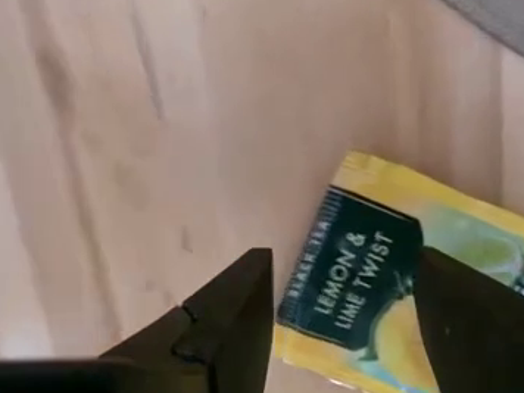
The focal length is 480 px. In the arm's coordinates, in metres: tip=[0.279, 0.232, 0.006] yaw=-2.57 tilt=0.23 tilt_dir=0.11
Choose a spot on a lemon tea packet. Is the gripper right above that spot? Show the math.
Lemon tea packet: pixel (392, 212)
Going straight down, the gripper lands at: (354, 246)
Gap right in the image ≈ 0.009 m
Gap up in the image ≈ 0.010 m
Image right, in the arm's axes = (cos(yaw), sin(yaw)) = (cos(-2.57), sin(-2.57)) = (-0.841, -0.541)
Image up, in the arm's axes = (-sin(yaw), cos(yaw)) = (0.541, -0.841)
Move = gap right × image right + gap up × image up = 0.009 × (-0.841, -0.541) + 0.010 × (0.541, -0.841) = (-0.002, -0.013) m
Target = tip + move = (0.279, 0.232) + (-0.002, -0.013) = (0.277, 0.219) m
Distance to move = √((-0.002)² + (-0.013)²) = 0.013 m
Lined up (within 0.02 m)? 0.013 < 0.02, so yes
